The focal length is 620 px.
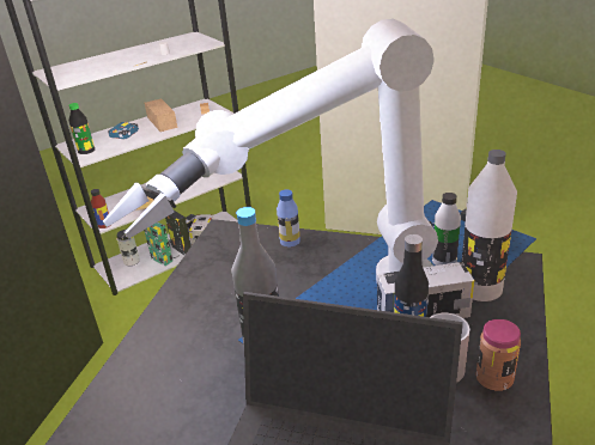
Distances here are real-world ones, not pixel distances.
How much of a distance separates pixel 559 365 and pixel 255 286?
1318mm

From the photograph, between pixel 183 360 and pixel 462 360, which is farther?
pixel 183 360

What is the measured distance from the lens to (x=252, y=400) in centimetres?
103.9

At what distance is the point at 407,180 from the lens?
3.719 feet

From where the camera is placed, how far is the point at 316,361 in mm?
977

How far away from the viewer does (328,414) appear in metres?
1.002

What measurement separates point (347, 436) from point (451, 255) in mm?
505

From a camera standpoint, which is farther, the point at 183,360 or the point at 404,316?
the point at 183,360

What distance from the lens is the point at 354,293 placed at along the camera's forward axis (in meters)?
1.287

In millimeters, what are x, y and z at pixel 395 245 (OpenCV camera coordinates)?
(190, 45, 1189)

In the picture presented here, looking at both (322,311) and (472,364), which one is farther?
(472,364)

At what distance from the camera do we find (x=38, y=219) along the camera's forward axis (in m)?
1.803

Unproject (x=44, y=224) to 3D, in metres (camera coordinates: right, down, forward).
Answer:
(-0.735, 0.006, 1.830)

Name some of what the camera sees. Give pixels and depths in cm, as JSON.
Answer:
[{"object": "bottle", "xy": [287, 219], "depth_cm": 140.9}, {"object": "jar", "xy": [498, 354], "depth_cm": 99.4}]

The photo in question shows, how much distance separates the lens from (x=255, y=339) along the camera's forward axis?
998mm

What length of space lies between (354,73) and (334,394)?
53.0 cm

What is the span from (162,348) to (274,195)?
1819 mm

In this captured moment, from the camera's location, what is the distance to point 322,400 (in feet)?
3.269
